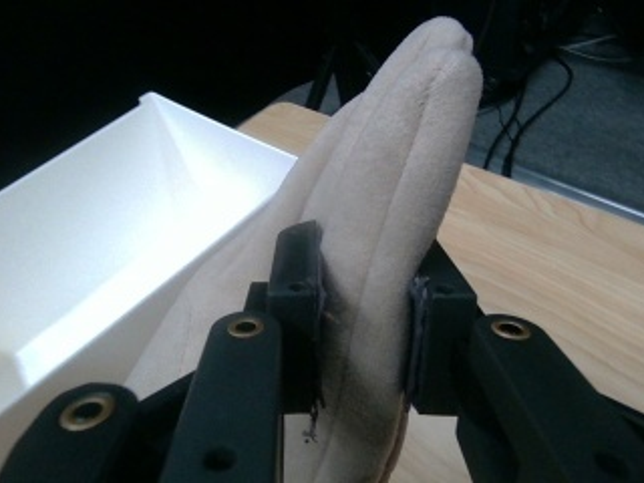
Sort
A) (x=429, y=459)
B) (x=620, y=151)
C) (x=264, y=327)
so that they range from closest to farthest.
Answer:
1. (x=264, y=327)
2. (x=429, y=459)
3. (x=620, y=151)

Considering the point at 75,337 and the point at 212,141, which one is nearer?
the point at 212,141

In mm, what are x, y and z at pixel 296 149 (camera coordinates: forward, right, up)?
(547, -32, 115)

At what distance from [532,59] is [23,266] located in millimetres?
1626

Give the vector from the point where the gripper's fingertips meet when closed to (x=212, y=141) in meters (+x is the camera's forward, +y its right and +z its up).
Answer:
(0.255, -0.099, 0.091)

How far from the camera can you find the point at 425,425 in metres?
0.298

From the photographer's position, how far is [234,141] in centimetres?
33.4

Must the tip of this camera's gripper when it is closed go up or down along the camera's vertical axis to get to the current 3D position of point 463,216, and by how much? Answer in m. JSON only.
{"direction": "up", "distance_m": 0.030}

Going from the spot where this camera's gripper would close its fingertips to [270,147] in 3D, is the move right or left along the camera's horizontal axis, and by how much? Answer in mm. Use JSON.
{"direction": "left", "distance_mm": 41}

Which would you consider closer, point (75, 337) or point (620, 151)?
point (75, 337)

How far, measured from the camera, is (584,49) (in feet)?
5.503

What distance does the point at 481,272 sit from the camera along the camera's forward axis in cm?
37.1

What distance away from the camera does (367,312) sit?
0.084 meters

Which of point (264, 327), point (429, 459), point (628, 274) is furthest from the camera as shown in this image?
point (628, 274)

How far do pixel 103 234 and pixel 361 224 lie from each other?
1.321 feet

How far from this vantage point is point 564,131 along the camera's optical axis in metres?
1.393

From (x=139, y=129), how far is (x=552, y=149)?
1.296m

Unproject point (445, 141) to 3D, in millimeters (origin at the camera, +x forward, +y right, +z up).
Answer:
(84, 23, 19)

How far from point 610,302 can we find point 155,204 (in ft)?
1.361

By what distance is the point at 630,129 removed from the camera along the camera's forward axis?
1.349 m

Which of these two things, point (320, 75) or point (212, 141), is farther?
point (320, 75)

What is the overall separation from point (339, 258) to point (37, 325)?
432mm

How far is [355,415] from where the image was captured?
0.086m

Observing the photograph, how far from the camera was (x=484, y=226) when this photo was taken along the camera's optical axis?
0.404 meters

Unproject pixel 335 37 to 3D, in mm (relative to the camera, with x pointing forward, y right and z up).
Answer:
(1434, 42, 672)

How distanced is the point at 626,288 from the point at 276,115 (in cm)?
45.5

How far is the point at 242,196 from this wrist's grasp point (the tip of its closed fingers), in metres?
0.292
